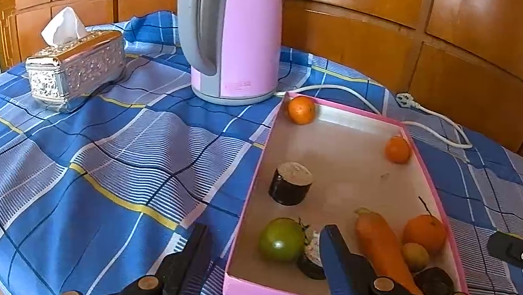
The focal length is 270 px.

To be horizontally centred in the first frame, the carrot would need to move left.
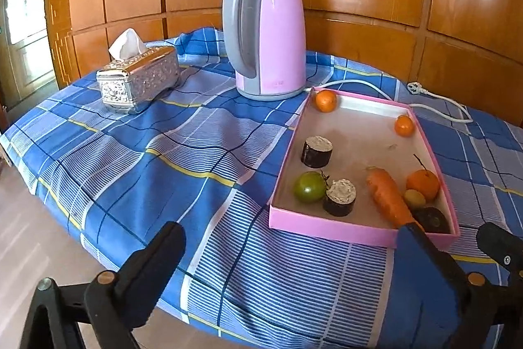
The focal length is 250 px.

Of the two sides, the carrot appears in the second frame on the right.
